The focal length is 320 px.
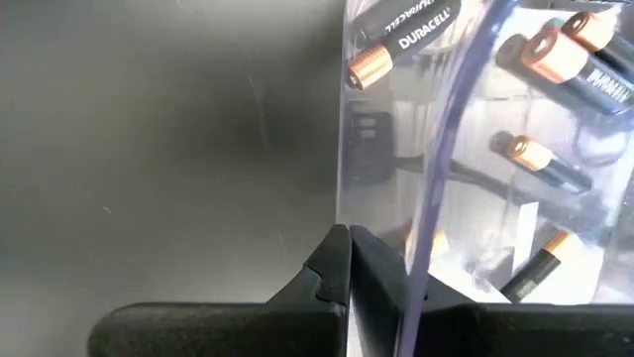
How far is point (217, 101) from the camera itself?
0.494 ft

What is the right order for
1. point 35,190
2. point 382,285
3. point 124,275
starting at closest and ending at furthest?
point 382,285, point 35,190, point 124,275

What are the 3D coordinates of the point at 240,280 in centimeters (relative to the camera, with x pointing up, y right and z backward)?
(-5.8, -4.7, -18.8)

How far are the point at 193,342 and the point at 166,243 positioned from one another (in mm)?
151

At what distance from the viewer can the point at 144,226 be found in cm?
16.4

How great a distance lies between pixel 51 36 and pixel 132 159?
5.7cm

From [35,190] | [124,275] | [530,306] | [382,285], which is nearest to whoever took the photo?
[530,306]

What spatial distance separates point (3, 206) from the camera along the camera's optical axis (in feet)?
0.482

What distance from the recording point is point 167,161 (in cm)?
15.5

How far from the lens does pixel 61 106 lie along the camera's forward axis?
0.138 meters

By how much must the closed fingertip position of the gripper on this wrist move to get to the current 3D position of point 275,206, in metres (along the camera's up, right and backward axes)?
(0.005, -0.034, -0.067)

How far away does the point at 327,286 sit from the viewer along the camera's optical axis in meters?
0.063

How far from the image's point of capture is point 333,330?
0.036 metres

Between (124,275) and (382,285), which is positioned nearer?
(382,285)

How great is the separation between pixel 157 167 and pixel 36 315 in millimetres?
108

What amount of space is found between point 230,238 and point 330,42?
0.376ft

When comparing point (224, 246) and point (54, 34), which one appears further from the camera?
point (224, 246)

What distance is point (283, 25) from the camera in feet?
0.476

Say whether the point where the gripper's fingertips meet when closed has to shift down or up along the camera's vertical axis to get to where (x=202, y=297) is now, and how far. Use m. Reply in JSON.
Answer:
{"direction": "down", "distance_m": 0.049}

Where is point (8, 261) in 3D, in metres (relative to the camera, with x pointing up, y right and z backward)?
(-0.039, -0.153, -0.156)

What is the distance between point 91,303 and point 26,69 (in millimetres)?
121

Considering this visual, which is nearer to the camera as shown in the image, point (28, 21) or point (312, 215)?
point (28, 21)

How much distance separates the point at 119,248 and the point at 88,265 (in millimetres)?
18

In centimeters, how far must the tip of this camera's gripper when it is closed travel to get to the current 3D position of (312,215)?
7.4

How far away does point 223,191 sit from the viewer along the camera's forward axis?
167 millimetres

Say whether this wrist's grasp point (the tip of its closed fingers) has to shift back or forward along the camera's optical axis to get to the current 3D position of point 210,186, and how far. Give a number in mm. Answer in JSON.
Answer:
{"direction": "forward", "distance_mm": 55}

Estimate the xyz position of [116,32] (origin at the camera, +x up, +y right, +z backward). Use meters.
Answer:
(0.062, -0.085, -0.132)
